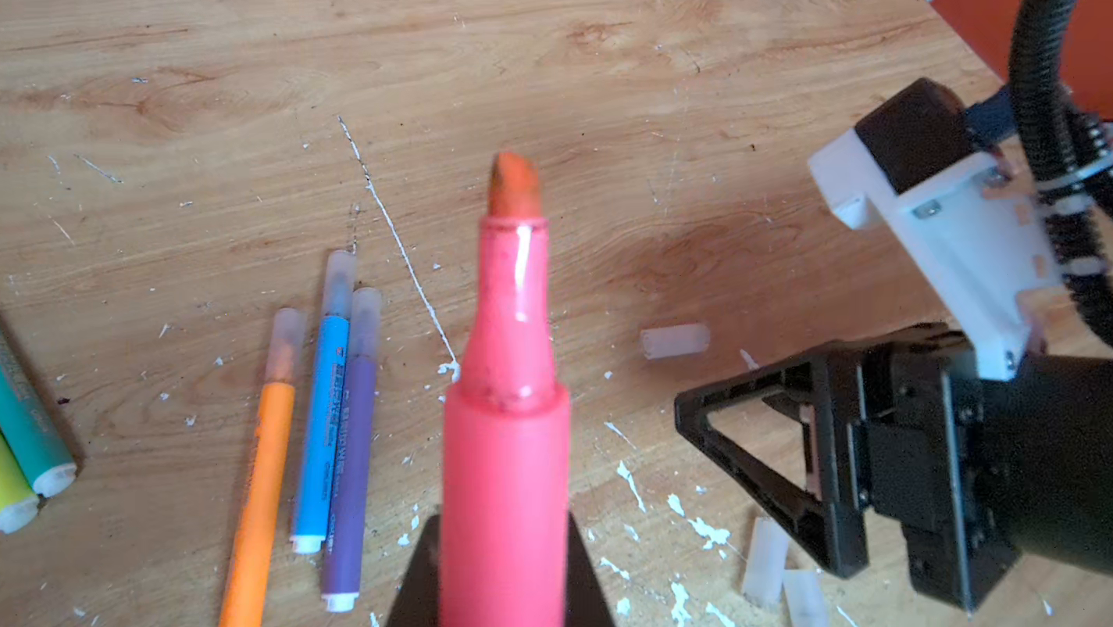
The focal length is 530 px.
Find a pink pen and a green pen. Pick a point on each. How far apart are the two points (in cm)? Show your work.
Pink pen: at (502, 577), depth: about 5.6 cm
Green pen: at (18, 410), depth: about 22.9 cm
Gap across the image: about 20.9 cm
Depth gap = 22.9 - 5.6 = 17.3 cm
Straight-line distance = sqrt(gap across the image^2 + depth gap^2) = sqrt(20.9^2 + 17.3^2) = 27.1 cm
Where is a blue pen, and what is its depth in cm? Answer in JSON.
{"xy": [315, 492], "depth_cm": 23.0}
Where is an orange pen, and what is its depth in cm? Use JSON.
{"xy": [242, 613], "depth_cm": 20.8}
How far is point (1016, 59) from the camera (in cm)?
13.0
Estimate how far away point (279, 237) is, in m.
0.30
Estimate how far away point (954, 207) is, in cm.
16.7
